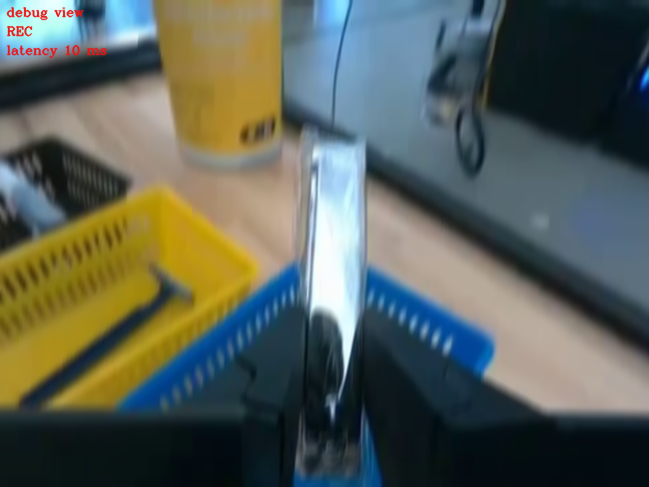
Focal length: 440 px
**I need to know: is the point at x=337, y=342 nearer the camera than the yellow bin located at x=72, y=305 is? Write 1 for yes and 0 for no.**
1

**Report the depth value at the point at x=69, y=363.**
9.7 inches.

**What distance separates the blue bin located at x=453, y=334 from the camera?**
9.0 inches.

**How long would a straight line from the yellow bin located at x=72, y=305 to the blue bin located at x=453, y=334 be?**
9.4 inches.

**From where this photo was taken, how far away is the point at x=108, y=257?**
11.4 inches.

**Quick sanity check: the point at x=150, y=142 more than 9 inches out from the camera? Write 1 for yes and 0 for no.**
1

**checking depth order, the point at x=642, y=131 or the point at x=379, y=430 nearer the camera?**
The point at x=379, y=430.

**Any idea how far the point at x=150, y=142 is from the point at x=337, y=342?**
16.6 inches.

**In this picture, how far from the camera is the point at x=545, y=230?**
64.1 inches.

